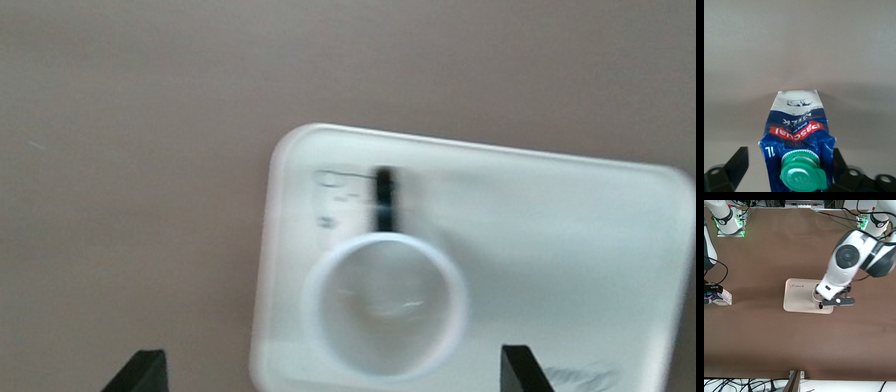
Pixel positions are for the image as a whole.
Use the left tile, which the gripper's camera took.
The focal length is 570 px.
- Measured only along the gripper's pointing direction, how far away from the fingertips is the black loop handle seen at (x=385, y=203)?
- Approximately 24.5 centimeters
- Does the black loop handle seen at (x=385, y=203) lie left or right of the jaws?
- Right
